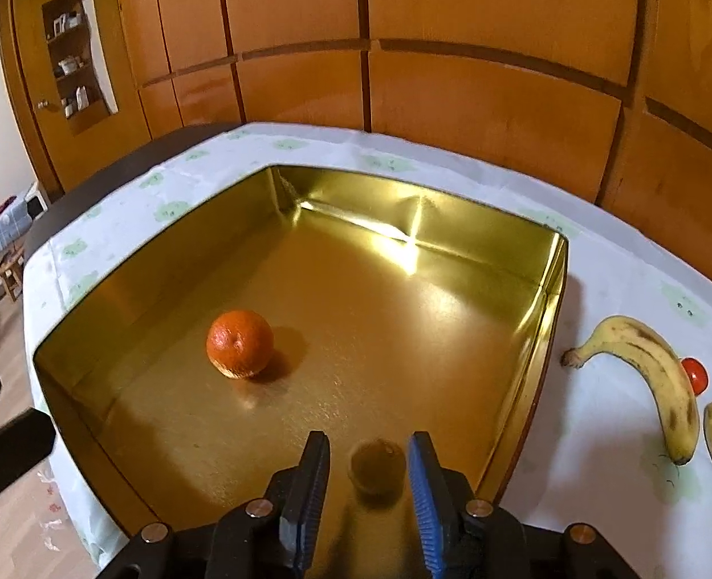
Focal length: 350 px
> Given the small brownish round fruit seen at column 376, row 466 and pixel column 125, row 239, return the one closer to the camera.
That would be the small brownish round fruit seen at column 376, row 466.
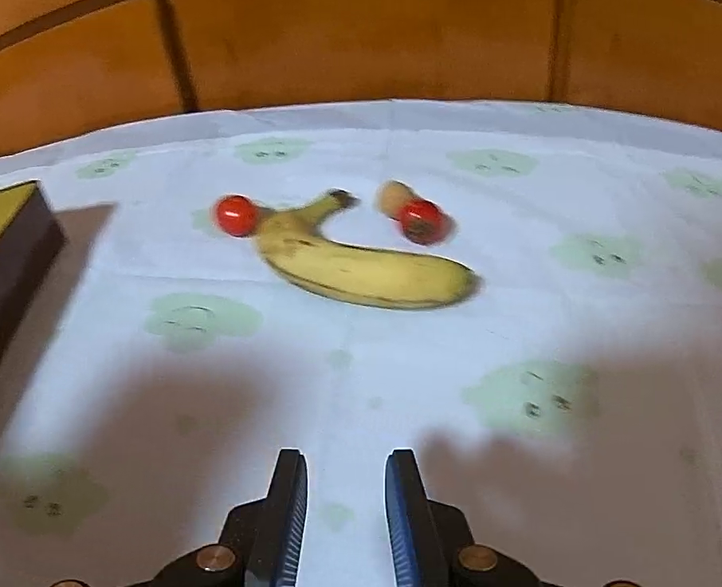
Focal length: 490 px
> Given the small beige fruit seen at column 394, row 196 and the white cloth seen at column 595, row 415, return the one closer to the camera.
That would be the white cloth.
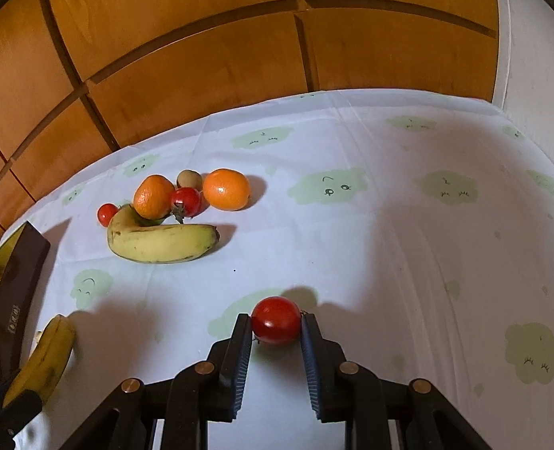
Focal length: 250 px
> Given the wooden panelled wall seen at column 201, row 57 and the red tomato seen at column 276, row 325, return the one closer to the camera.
That would be the red tomato.
